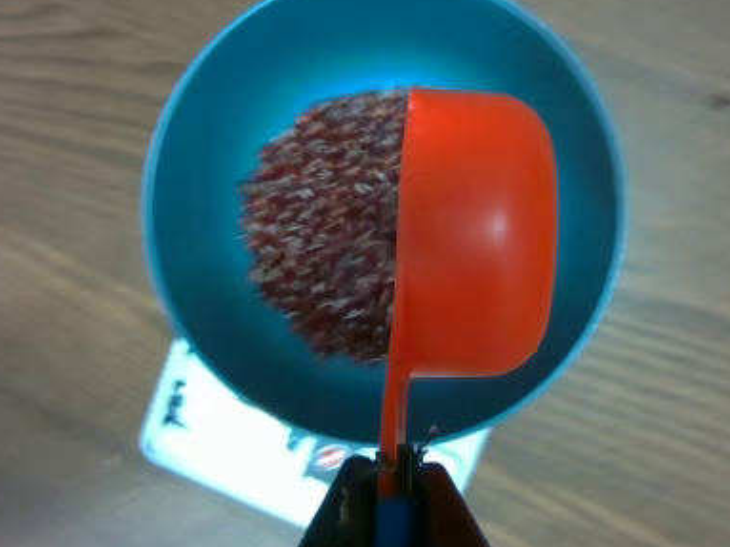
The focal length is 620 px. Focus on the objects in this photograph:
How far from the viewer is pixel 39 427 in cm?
33.3

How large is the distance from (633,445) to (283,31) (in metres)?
0.25

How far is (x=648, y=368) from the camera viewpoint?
0.980 ft

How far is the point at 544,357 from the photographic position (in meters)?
0.21

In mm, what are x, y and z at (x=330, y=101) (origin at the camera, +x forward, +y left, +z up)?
(273, 15, 75)

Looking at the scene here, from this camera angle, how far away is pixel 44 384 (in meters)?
0.33

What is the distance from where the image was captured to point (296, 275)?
0.27 meters

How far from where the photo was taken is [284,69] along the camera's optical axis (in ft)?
0.82

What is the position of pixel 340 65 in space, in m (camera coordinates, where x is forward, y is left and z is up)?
(0.260, 0.010, 0.087)

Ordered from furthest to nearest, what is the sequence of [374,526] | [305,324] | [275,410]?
[305,324] > [275,410] > [374,526]

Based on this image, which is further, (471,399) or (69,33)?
(69,33)

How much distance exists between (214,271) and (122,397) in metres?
0.12

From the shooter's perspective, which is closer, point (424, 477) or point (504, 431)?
point (424, 477)

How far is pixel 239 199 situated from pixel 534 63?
135mm

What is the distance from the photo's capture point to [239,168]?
26.9cm

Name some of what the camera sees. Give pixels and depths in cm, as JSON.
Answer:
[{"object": "blue bowl", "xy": [180, 212], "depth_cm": 23.8}, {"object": "beans", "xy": [313, 229], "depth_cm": 26.6}, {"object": "red scoop", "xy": [471, 239], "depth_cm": 10.4}]

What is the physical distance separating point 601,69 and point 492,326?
0.25m

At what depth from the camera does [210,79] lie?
0.23m
